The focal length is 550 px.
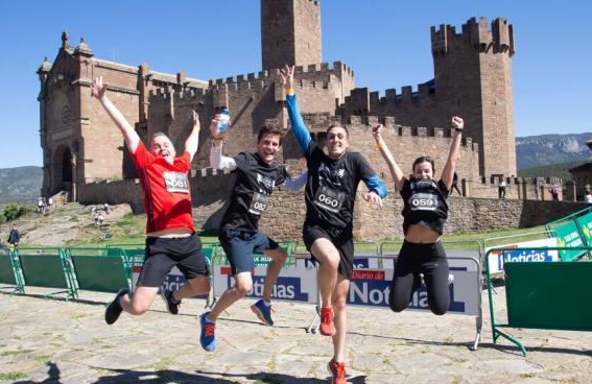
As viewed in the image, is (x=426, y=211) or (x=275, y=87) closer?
(x=426, y=211)

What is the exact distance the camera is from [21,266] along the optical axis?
1230 cm

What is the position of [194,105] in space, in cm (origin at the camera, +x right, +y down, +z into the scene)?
(-759, -646, 4147)

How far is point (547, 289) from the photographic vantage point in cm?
618

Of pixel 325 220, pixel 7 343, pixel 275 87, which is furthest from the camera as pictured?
pixel 275 87

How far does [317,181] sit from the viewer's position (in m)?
4.78

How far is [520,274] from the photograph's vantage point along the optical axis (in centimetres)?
632

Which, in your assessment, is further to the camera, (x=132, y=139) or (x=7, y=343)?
(x=7, y=343)

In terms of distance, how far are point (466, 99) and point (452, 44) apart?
3996 millimetres

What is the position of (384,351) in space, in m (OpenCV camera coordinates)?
(0.98, 1.75, 6.12)

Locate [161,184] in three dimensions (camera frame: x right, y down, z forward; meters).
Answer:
(-1.18, -0.07, 4.86)

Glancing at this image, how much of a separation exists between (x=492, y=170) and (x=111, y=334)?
32.4m

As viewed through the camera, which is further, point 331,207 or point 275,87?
point 275,87

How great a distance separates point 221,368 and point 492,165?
3346 cm

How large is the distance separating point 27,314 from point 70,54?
43.4 m

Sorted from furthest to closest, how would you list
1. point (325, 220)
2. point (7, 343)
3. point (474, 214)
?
point (474, 214)
point (7, 343)
point (325, 220)

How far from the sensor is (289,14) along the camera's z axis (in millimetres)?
42525

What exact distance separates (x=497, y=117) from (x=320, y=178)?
34489mm

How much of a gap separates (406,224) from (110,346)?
12.6ft

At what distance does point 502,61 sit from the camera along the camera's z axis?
36.6 metres

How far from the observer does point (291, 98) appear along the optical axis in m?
5.32

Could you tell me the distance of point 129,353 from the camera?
6.29m

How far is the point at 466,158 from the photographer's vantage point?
34132mm
